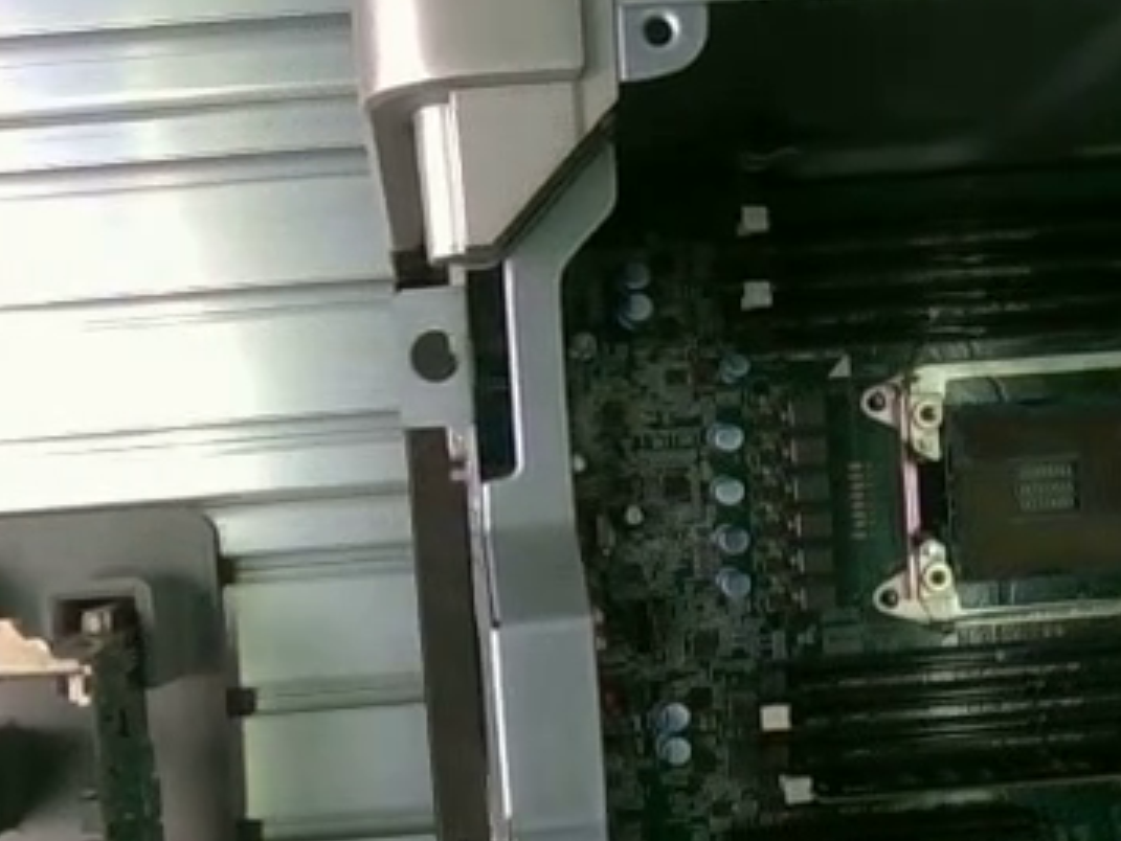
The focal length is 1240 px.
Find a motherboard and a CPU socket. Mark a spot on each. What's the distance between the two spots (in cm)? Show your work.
Motherboard: at (1034, 569), depth ≈ 35.2 cm
CPU socket: at (1034, 475), depth ≈ 35.1 cm
Difference across the image ≈ 2.7 cm
Depth difference = 35.2 - 35.1 = 0.1 cm
Total distance = sqrt(difference across the image^2 + depth difference^2) = sqrt(2.7^2 + 0.1^2) = 2.7 cm
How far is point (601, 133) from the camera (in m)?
0.211
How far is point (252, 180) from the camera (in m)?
0.365
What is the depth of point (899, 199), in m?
0.347
